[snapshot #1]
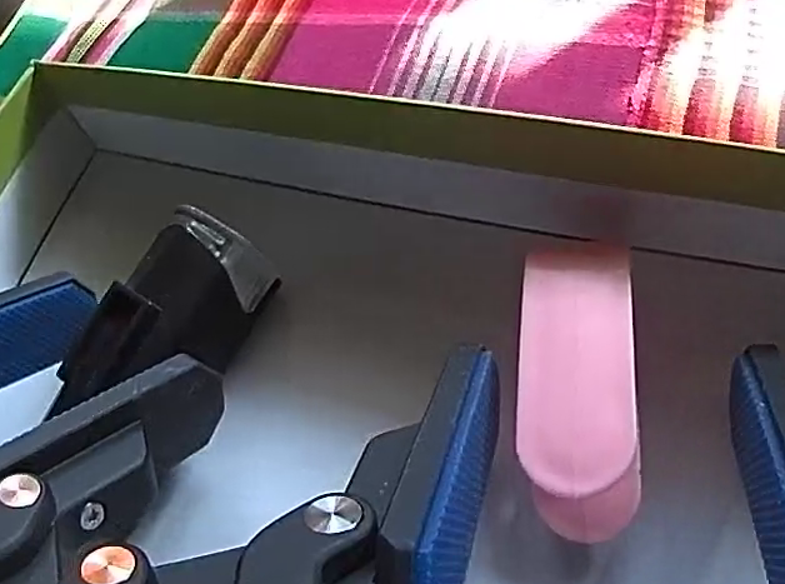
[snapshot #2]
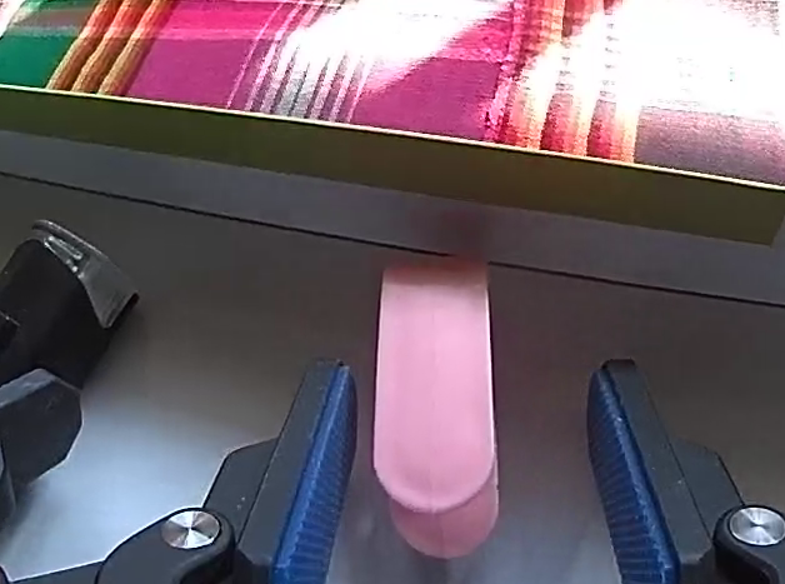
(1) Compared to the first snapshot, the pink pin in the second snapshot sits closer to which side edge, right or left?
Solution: Left
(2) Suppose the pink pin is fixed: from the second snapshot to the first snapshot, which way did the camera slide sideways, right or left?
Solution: Left
